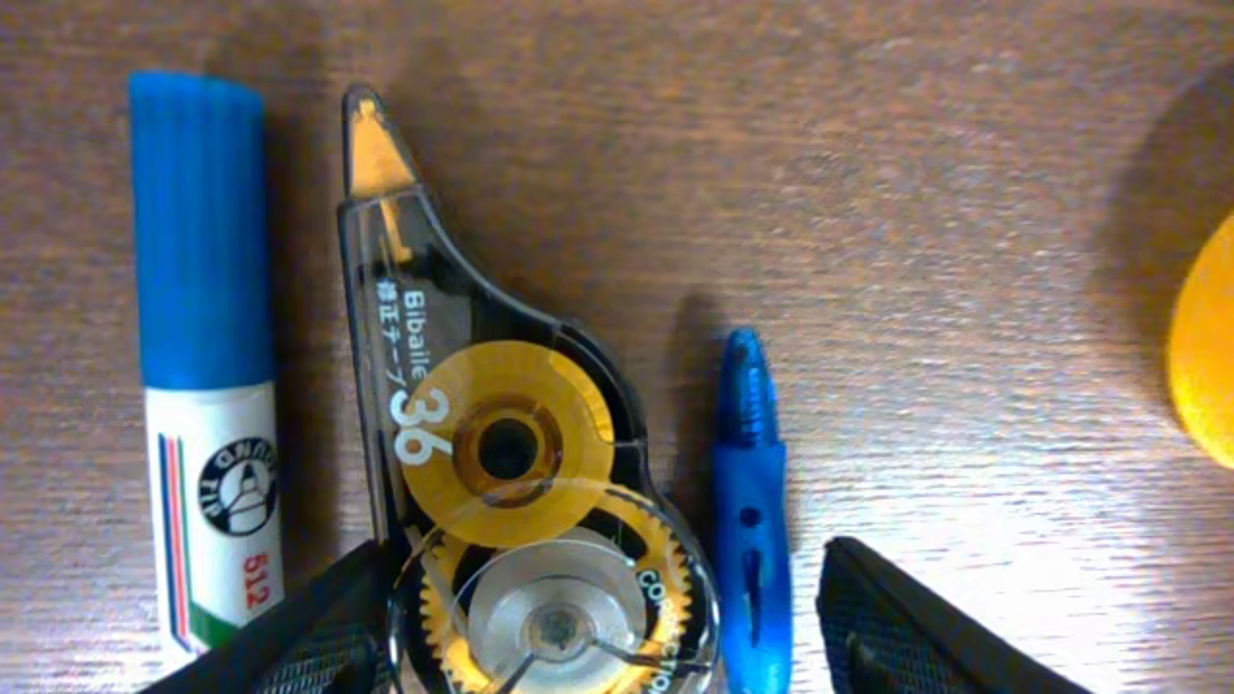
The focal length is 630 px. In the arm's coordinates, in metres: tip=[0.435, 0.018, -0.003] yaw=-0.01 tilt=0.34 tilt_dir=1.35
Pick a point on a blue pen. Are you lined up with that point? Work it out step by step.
Blue pen: pixel (752, 523)
Spot straight below the gripper: (611, 569)
Offset right in the image ~ 0.021 m
Offset up in the image ~ 0.007 m
Image right, in the arm's axes = (cos(yaw), sin(yaw)) = (cos(-0.01), sin(-0.01)) = (1.000, -0.010)
Image up, in the arm's axes = (-sin(yaw), cos(yaw)) = (0.010, 1.000)
Move = offset right * image right + offset up * image up = 0.021 * (1.000, -0.010) + 0.007 * (0.010, 1.000) = (0.021, 0.007) m
New position = tip + move = (0.435, 0.018) + (0.021, 0.007) = (0.456, 0.025) m
Length of the move = sqrt(0.021**2 + 0.007**2) = 0.022 m
Lined up (within 0.02 m)? 0.022 >= 0.02, so no
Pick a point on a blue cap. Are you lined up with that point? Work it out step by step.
Blue cap: pixel (199, 162)
Spot straight below the gripper: (611, 569)
Offset right in the image ~ -0.053 m
Offset up in the image ~ 0.058 m
Image right, in the arm's axes = (cos(yaw), sin(yaw)) = (cos(-0.01), sin(-0.01)) = (1.000, -0.010)
Image up, in the arm's axes = (-sin(yaw), cos(yaw)) = (0.010, 1.000)
Move = offset right * image right + offset up * image up = -0.053 * (1.000, -0.010) + 0.058 * (0.010, 1.000) = (-0.052, 0.059) m
New position = tip + move = (0.435, 0.018) + (-0.052, 0.059) = (0.383, 0.077) m
Length of the move = sqrt((-0.052)**2 + 0.059**2) = 0.079 m
Lined up (within 0.02 m)? 0.079 >= 0.02, so no
